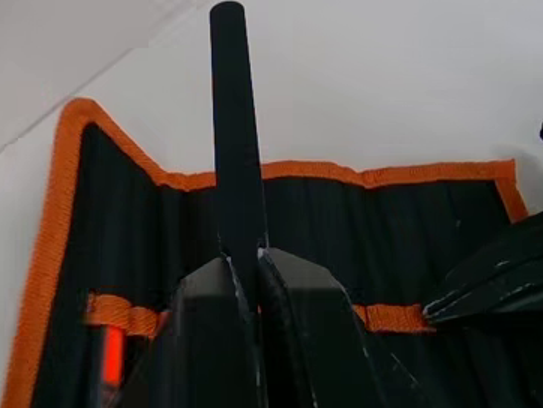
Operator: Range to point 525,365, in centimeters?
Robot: 21.3 cm
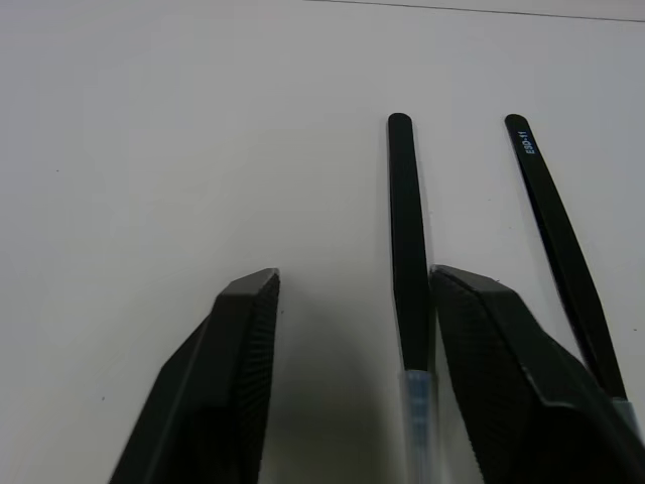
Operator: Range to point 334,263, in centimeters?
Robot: 10.9 cm
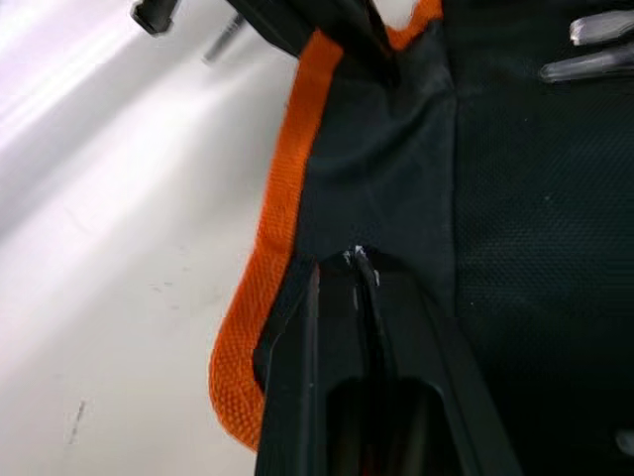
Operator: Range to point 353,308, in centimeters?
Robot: 7.0 cm
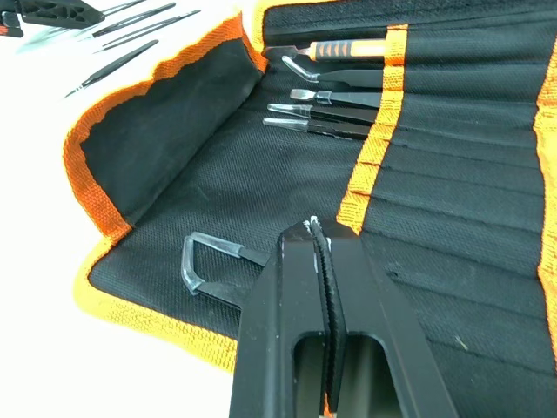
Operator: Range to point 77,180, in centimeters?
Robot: 11.7 cm
